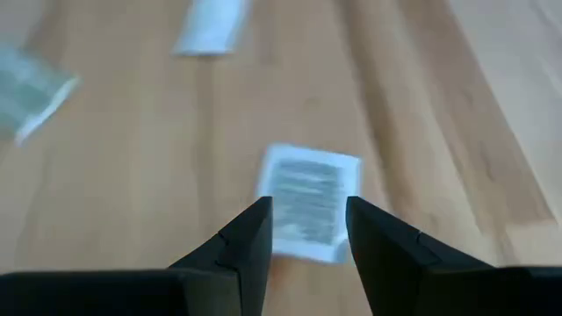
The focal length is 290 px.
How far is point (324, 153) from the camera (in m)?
0.158
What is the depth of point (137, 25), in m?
0.190
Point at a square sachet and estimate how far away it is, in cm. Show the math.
Location: (306, 202)
Endpoints: (297, 257), (315, 149)
Apparent size = √((315 - 297)² + (257 - 149)²) = 109 px
Physical size ≈ 5.8 cm
Depth = focal length · physical size / apparent size = 290 · 5.8 / 109 = 15.4 cm
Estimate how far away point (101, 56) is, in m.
0.178
